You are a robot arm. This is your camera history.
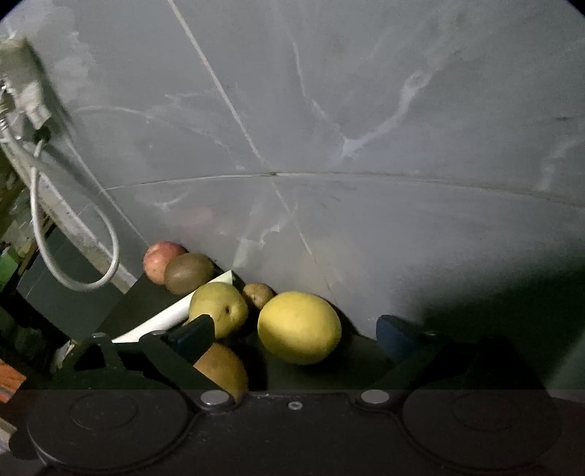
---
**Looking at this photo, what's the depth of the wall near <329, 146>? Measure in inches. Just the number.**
3.7

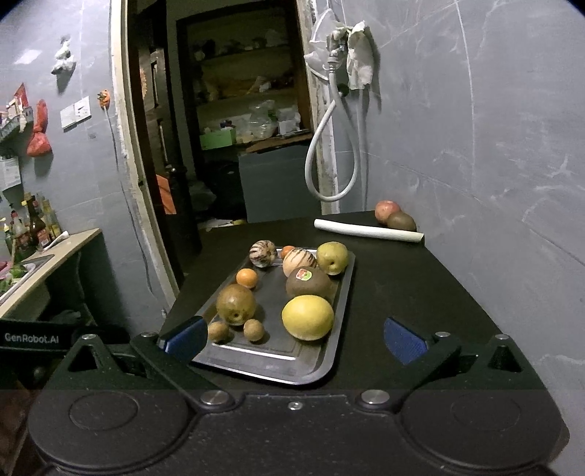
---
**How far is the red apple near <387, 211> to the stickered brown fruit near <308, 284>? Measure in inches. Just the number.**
12.9

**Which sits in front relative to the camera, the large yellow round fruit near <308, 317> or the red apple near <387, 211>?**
large yellow round fruit

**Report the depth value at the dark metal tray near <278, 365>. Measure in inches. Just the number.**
11.9

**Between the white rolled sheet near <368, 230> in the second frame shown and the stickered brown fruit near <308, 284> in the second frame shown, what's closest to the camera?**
stickered brown fruit

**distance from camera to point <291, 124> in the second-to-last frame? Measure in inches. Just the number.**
3.8

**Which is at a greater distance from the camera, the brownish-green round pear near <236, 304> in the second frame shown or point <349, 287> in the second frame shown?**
point <349, 287> in the second frame shown

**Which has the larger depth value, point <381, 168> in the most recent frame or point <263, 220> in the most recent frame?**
point <263, 220> in the most recent frame

